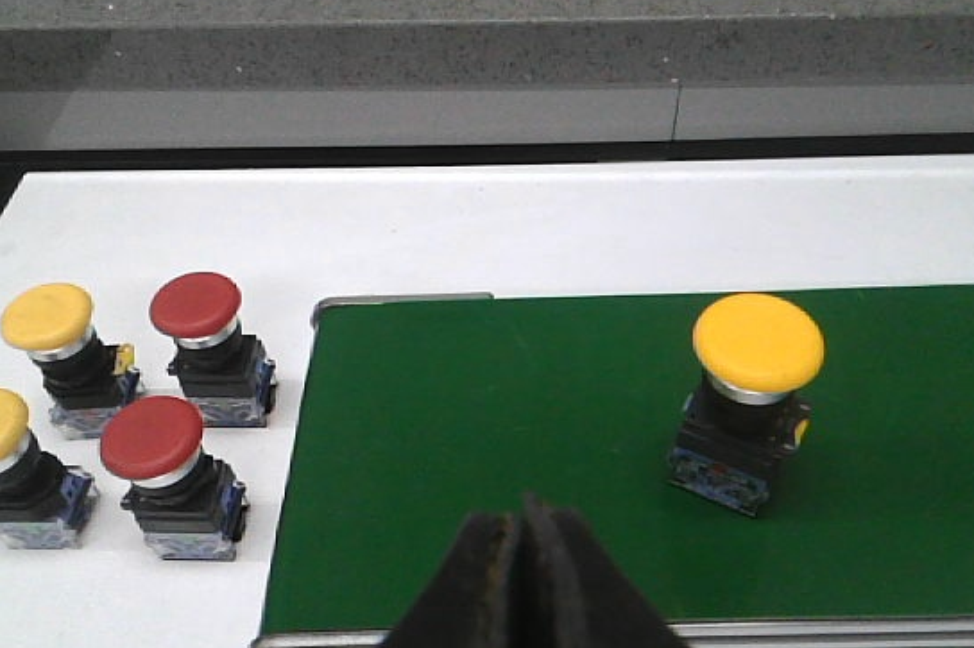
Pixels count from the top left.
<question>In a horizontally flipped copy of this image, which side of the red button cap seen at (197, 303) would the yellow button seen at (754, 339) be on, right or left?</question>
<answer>Left</answer>
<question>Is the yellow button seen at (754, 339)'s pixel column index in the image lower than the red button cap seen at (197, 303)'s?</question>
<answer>No</answer>
